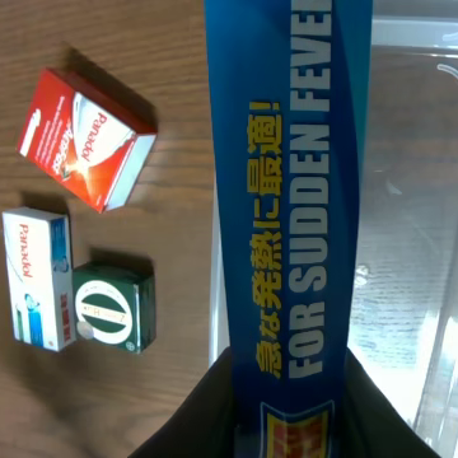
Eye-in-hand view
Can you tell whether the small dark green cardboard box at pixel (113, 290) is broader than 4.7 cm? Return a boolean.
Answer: True
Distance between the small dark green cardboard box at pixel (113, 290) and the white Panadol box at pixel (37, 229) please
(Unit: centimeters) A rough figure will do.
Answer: Somewhere around 8 cm.
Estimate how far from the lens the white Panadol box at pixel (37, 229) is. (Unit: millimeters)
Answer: Depth: 332 mm.
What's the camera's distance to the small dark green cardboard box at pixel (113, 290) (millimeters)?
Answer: 325 mm, roughly.
